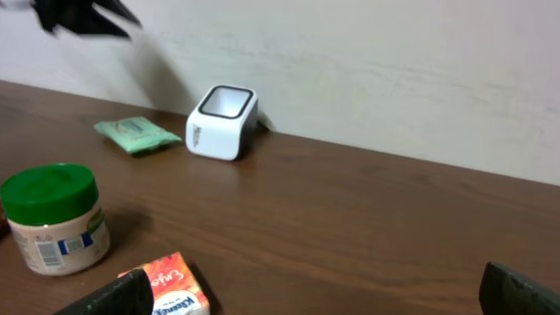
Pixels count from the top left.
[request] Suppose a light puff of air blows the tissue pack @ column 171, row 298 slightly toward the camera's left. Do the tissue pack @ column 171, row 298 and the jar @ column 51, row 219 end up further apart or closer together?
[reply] closer together
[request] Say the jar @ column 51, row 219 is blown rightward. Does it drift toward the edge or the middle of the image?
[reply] the middle
